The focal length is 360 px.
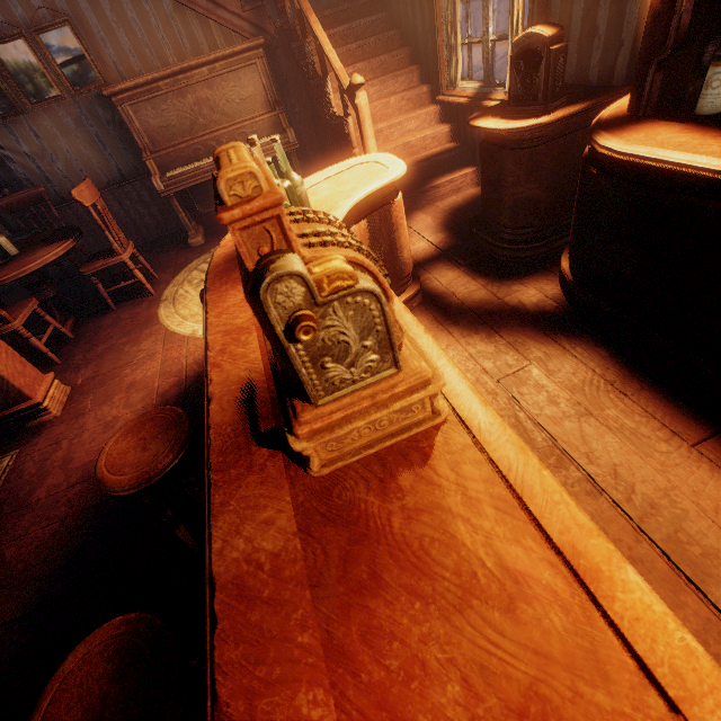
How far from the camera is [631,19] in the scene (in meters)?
2.23

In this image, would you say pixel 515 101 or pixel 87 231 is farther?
pixel 87 231

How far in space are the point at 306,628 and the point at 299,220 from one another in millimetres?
805

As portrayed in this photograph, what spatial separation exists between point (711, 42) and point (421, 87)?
3423 mm

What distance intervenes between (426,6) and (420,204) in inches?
83.8

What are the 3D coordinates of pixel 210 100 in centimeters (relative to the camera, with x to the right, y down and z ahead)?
(-191, -330, 459)

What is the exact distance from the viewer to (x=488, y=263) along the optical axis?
306 centimetres

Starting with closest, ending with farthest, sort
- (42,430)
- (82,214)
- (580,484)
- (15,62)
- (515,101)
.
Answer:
(580,484) → (515,101) → (42,430) → (15,62) → (82,214)

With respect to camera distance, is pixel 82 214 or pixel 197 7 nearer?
pixel 197 7

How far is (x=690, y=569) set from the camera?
4.31 feet

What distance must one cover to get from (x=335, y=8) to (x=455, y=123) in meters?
2.32

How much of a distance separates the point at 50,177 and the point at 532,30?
237 inches

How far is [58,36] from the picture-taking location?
4.21m

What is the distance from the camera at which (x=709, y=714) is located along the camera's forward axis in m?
0.46

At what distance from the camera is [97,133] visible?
4.85 meters

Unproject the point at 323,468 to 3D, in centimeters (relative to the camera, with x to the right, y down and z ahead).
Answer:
(-9, 25, 85)

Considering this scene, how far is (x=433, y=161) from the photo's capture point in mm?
4160

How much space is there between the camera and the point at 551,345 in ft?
7.38

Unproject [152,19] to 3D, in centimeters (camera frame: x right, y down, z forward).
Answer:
(-254, -416, 440)

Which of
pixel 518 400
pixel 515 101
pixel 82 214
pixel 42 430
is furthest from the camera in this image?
pixel 82 214

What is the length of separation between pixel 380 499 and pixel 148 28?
6293mm

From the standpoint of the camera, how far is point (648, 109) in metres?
1.96

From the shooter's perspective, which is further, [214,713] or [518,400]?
[518,400]
